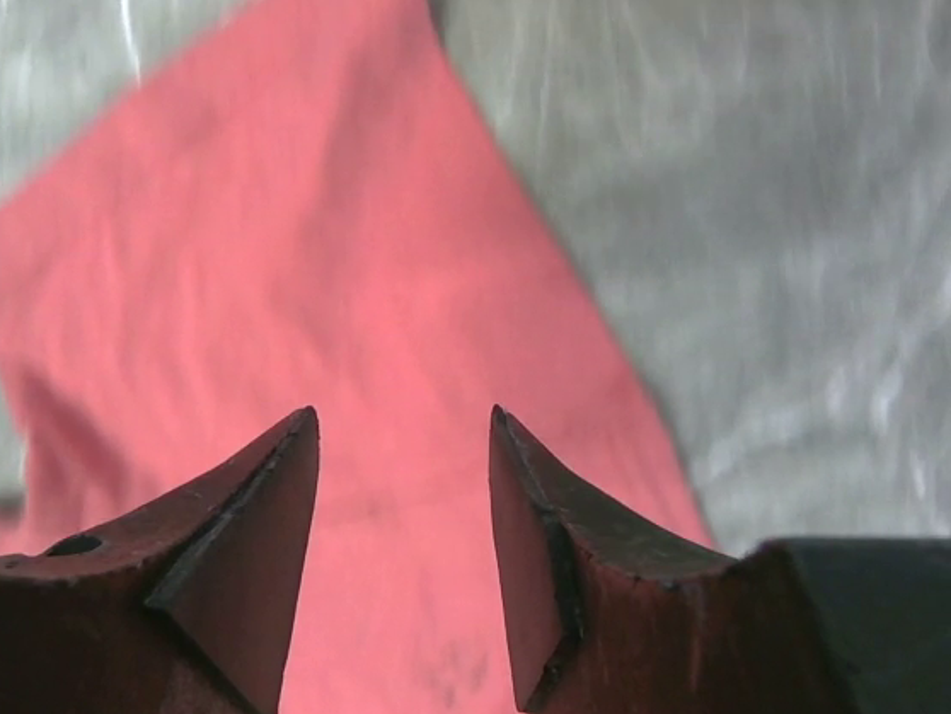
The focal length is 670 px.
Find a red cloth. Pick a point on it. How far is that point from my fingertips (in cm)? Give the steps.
Where the fingertips would meet: at (400, 427), depth ≈ 14.9 cm
Red cloth: at (295, 224), depth ≈ 21.2 cm
Forward = object depth − fingertip depth = 21.2 − 14.9 = 6.3 cm
Right of the fingertips ≈ -3.5 cm
Down from the fingertips ≈ -5.6 cm
Total distance = √(forward² + right² + down²) = √(6.3² + (-3.5)² + (-5.6)²) = 9.1 cm
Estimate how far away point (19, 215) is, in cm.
21.7
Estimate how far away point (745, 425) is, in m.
0.222
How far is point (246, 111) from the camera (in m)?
0.201
